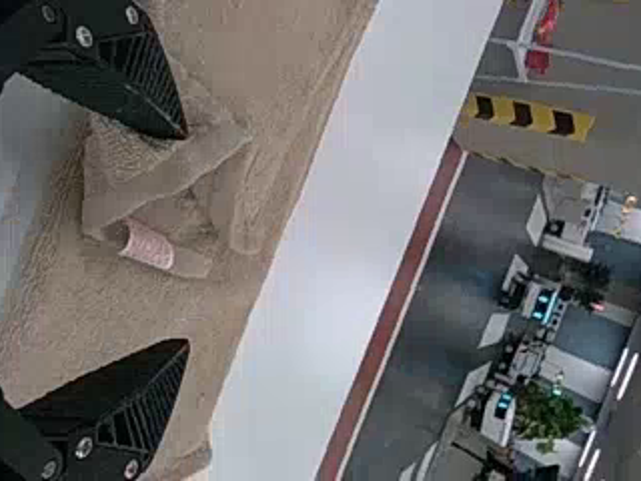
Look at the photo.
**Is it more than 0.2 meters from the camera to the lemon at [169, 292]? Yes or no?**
I can't spot any lemon.

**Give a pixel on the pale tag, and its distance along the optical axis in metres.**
[147, 245], 0.24 meters

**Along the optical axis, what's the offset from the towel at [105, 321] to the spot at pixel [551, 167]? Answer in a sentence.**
The additional distance from the camera to the spot at pixel [551, 167], beyond the towel at [105, 321], is 2.17 meters.

